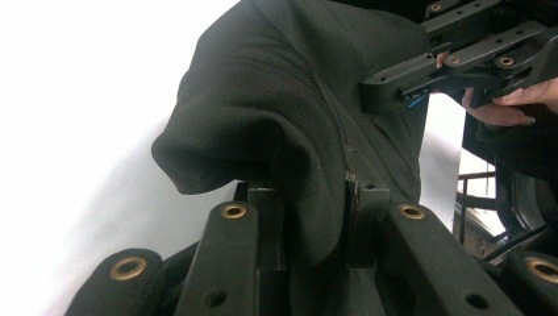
### what depth is the point at (382, 116) at
A) 35.8cm
B) 16.9cm
B) 16.9cm

### Does the point at (19, 300) appear deeper in the image than the point at (266, 258)?
A) No
B) Yes
B) Yes

### Let me know the depth of the point at (254, 183).
A) 8.6cm
B) 14.8cm
A) 8.6cm

### So how far is the point at (266, 258) from the point at (76, 75)?
A) 20.1cm
B) 102.8cm
C) 34.6cm
D) 59.7cm
A) 20.1cm

### Please tell me the depth of the point at (33, 128) as seen from the camera.
A) 8.1cm
B) 11.8cm
C) 17.1cm
D) 5.6cm
C) 17.1cm

### Depth of the point at (200, 19) from the viewer?
A) 7.5cm
B) 54.5cm
C) 28.1cm
D) 14.5cm
C) 28.1cm

### How far away from the viewer does the point at (76, 75) sit?
A) 11.9cm
B) 19.9cm
B) 19.9cm

### What's the length of the vector from the point at (254, 183) to the point at (382, 116)?
A) 5.6cm
B) 1.4cm
C) 2.8cm
D) 11.2cm
D) 11.2cm

